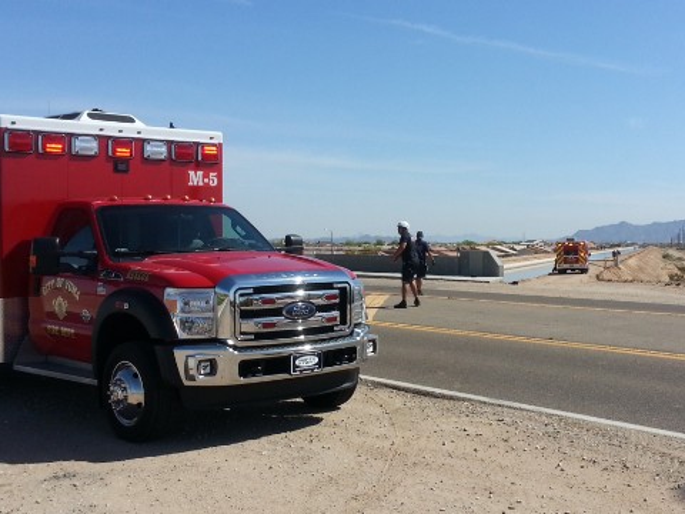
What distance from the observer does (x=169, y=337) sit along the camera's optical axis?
22.5ft

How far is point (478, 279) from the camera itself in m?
32.7

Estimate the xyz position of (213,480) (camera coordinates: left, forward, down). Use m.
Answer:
(0.92, 6.20, 1.58)

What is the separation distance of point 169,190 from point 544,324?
339 inches

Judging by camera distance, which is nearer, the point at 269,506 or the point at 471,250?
the point at 269,506

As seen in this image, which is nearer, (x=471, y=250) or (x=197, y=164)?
(x=197, y=164)

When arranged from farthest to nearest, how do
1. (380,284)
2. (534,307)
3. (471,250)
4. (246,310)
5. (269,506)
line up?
(471,250) → (380,284) → (534,307) → (246,310) → (269,506)

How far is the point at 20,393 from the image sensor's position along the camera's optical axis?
31.3 ft

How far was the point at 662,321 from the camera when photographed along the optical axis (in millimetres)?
16631

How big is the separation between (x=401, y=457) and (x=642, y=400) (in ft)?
11.6

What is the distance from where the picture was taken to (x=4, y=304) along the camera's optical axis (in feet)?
28.2

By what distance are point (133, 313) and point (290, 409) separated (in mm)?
2147

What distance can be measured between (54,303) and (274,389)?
2541mm

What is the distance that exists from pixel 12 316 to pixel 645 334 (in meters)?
10.2

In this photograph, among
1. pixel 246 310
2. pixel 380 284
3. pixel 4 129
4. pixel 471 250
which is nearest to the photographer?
pixel 246 310

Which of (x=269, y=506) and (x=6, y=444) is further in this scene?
(x=6, y=444)

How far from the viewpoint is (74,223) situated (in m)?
8.61

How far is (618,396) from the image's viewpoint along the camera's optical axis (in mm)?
9384

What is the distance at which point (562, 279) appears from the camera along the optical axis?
41.6 metres

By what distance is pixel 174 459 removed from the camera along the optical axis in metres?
6.75

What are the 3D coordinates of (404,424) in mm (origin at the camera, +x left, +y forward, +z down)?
(-562, 7967, 1520)

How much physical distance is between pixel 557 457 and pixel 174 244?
3.98 metres

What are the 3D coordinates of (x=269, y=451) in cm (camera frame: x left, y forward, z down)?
(59, 697, 155)
